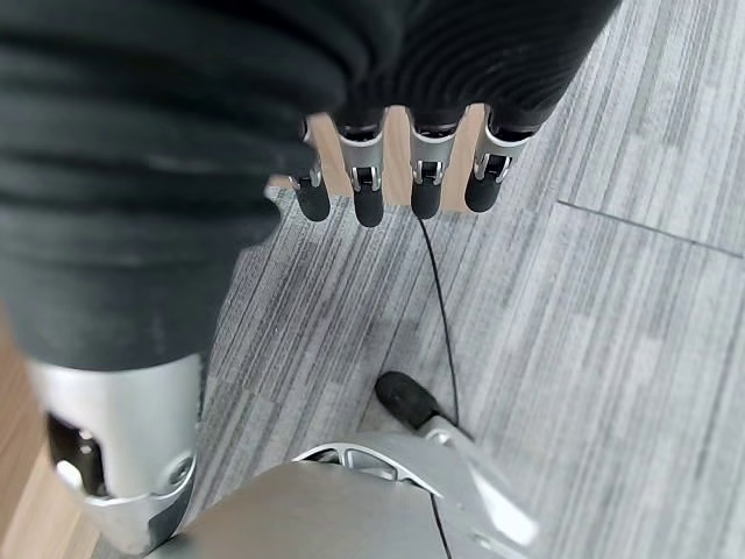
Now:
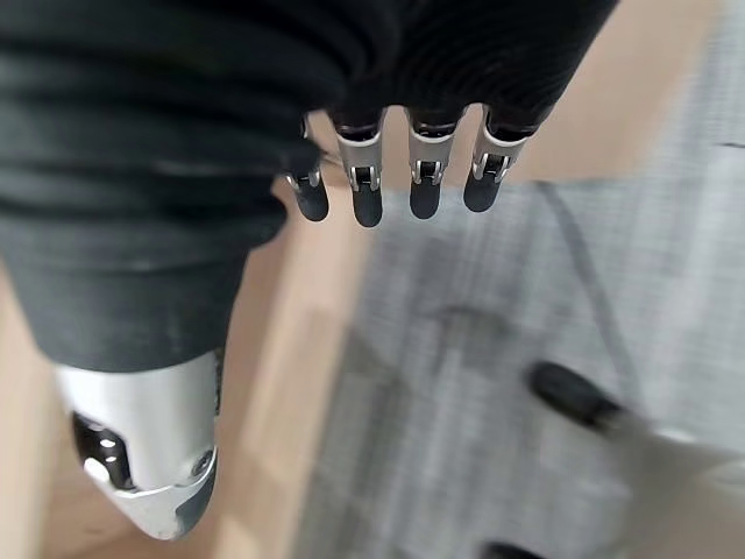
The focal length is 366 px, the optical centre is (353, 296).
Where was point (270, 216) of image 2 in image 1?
on the gripper
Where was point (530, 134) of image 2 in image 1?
on the gripper
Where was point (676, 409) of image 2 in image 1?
[495, 423]
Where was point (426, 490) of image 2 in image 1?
hidden
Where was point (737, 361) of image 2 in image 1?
[546, 386]
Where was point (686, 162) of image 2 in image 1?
[528, 212]
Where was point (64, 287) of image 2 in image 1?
on the gripper
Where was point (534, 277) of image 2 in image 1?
[397, 293]
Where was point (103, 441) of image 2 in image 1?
on the gripper
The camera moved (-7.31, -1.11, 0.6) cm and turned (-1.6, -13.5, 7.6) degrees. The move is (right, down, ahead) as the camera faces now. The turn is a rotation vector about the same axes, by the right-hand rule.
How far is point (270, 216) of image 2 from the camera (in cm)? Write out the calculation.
Match in image 1: it moves with the camera, so can't triangulate
Depth by eye ≈ 7.0 cm
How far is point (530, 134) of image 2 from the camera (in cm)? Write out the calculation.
Match in image 1: it moves with the camera, so can't triangulate
Depth by eye ≈ 11.8 cm
